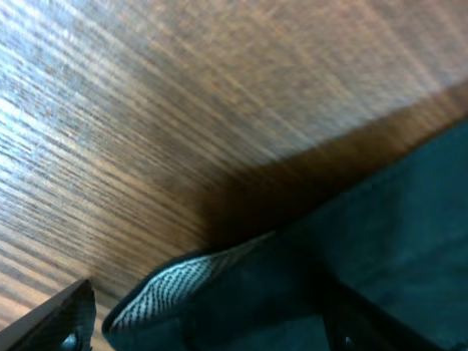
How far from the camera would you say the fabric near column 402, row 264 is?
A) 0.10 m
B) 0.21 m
A)
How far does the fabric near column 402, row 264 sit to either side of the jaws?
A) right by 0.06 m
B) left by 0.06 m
A)
